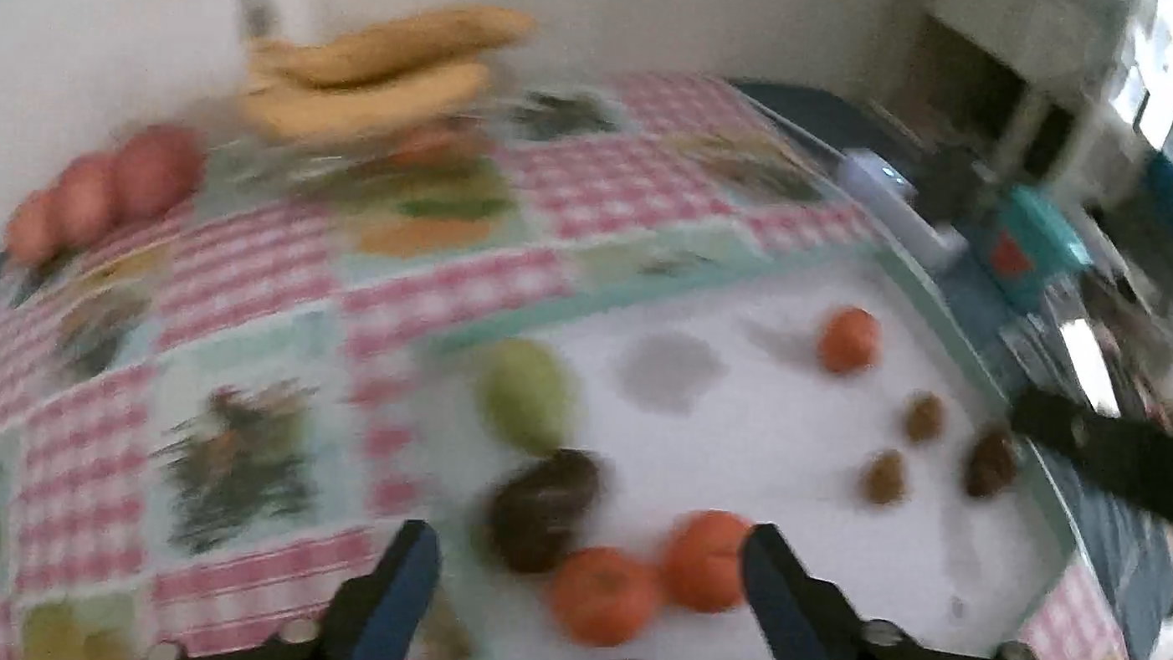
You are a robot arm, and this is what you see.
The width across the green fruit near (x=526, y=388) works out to 3.9 cm.
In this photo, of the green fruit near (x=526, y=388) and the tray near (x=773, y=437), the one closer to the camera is the green fruit.
